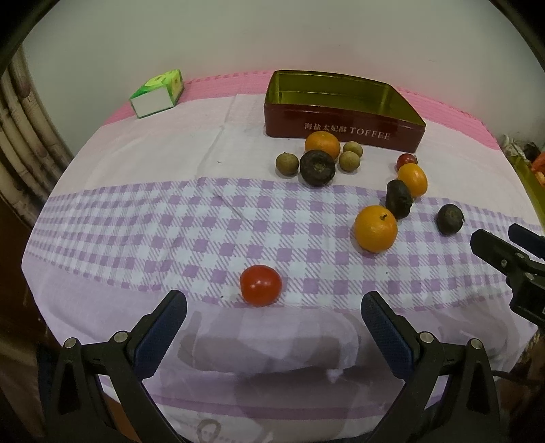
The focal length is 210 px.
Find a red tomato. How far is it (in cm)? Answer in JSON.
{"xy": [260, 280], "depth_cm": 14.6}
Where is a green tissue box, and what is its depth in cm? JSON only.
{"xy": [159, 93], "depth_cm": 32.6}
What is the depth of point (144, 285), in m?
0.17
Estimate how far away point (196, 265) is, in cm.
18.0
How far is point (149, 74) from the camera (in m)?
0.41
